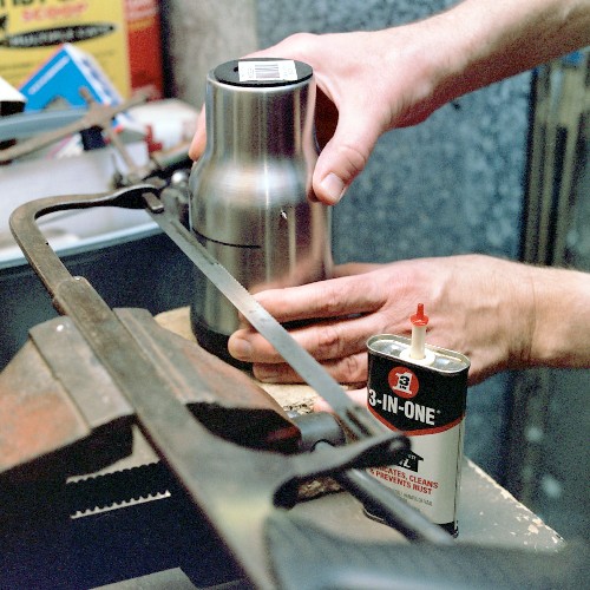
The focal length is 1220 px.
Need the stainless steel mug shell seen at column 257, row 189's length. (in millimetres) ~176 mm.
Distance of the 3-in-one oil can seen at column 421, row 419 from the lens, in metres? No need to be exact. ~0.70 m.
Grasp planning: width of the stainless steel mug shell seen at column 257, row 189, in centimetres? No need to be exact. ~8 cm.
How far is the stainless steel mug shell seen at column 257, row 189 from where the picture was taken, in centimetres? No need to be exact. ~71 cm.
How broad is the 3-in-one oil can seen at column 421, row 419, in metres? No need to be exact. ~0.05 m.
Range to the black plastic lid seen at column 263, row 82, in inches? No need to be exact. ~27 in.
